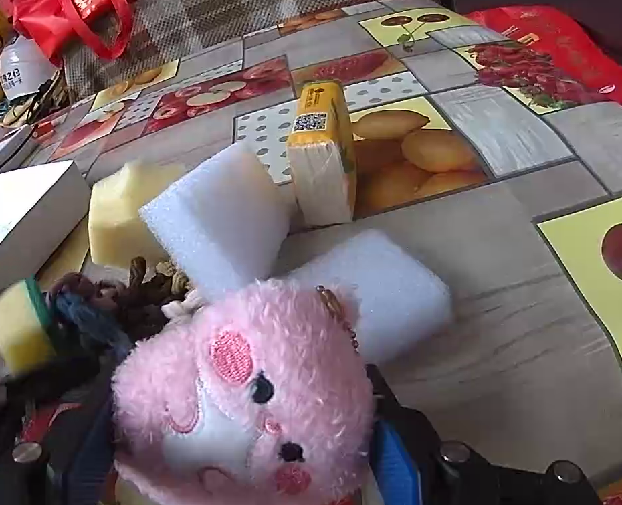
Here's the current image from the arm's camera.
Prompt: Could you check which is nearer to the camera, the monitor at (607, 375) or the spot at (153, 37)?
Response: can't see any monitor

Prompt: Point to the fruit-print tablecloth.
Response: (546, 319)

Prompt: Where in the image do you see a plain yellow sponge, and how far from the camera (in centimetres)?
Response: (118, 212), 17.1 cm

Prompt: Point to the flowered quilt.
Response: not in view

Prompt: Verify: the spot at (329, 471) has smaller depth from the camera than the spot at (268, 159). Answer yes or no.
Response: yes

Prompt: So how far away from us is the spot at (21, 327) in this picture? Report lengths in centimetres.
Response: 14.7 cm

